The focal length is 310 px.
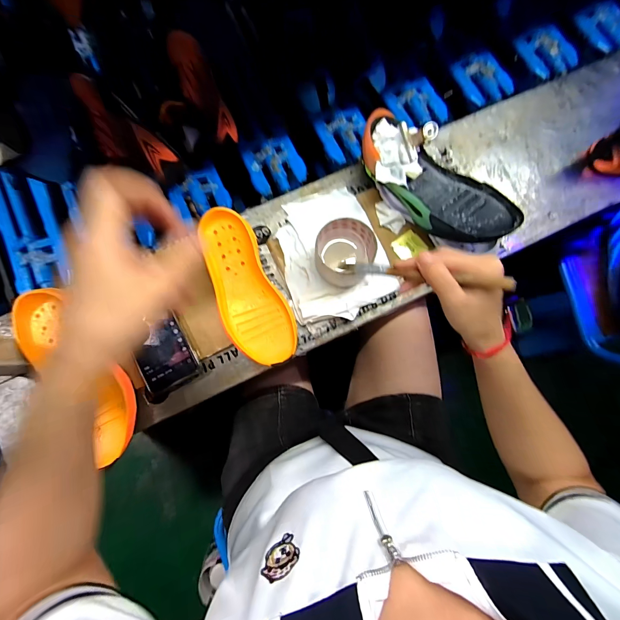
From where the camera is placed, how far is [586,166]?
0.510 meters

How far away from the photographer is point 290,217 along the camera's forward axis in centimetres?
47.4

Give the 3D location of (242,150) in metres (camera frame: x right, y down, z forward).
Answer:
(-0.117, -0.277, 0.532)

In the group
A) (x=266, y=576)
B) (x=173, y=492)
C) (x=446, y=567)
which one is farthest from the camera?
(x=173, y=492)

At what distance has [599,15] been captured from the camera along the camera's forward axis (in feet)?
1.981

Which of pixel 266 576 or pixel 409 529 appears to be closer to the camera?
pixel 266 576

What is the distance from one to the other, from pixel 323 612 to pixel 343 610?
12 mm

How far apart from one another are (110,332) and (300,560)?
0.670 feet

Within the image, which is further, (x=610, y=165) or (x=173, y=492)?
(x=173, y=492)

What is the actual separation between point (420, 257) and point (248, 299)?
245 mm

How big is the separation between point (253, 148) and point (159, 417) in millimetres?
461

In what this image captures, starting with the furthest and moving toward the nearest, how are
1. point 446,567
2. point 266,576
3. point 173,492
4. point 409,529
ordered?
point 173,492 > point 409,529 > point 266,576 > point 446,567

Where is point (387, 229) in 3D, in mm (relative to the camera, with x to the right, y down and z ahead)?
(120, -124, 471)

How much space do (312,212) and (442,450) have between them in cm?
43.8

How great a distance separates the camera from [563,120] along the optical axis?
1.714 ft

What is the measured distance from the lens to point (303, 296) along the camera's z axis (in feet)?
1.464

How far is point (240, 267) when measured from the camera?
439mm

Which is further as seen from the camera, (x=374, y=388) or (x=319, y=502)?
(x=374, y=388)

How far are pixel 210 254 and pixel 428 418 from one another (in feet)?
1.411

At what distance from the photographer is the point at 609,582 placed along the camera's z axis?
188 millimetres

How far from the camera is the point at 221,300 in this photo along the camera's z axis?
0.426 meters

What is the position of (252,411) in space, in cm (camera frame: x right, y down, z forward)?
(-10.1, 18.0, 53.9)

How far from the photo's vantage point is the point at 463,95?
0.564m
